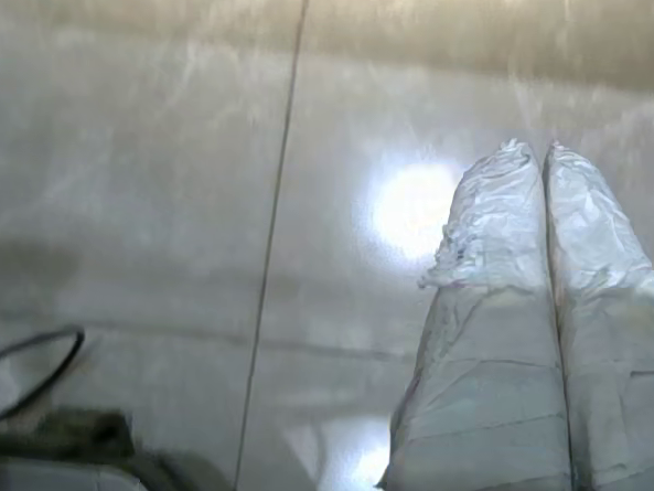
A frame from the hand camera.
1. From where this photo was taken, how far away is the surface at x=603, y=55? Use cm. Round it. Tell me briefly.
Estimated at 75 cm.
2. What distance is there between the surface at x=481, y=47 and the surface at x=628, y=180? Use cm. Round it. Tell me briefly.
Estimated: 22 cm.
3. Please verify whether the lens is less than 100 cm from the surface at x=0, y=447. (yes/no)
Yes.
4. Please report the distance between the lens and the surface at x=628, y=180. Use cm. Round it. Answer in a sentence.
It's about 73 cm away.
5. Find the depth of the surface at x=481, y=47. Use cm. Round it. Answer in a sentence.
The surface at x=481, y=47 sits about 76 cm away.
